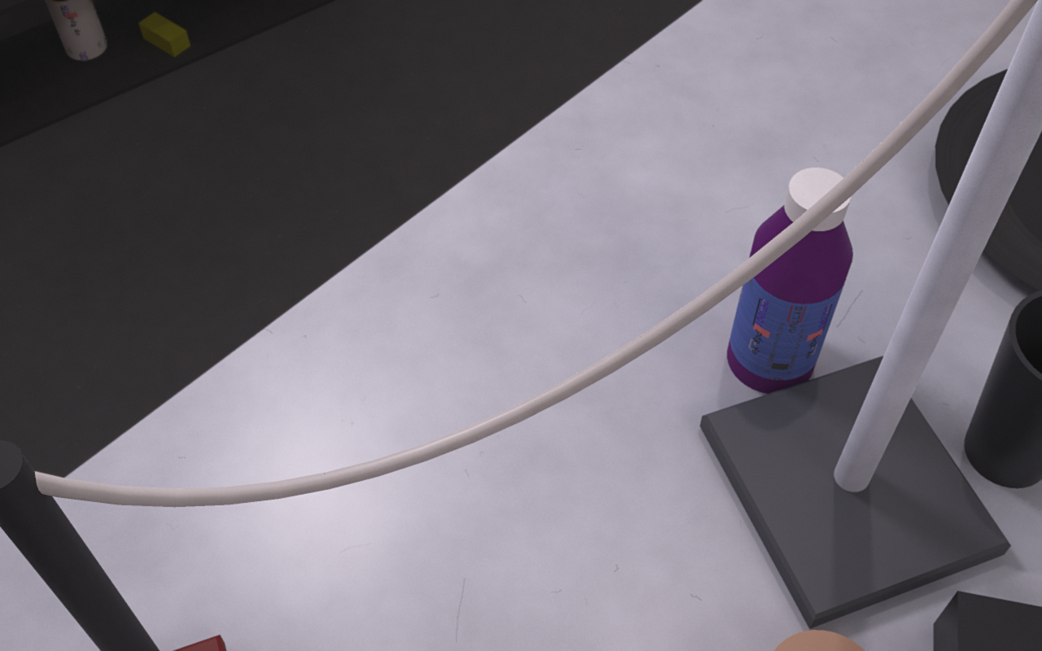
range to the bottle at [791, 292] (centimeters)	59
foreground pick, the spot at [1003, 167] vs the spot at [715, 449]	spot at [1003, 167]
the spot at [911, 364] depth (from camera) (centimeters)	52
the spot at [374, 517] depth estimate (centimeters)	62
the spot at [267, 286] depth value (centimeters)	178
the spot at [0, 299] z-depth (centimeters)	176
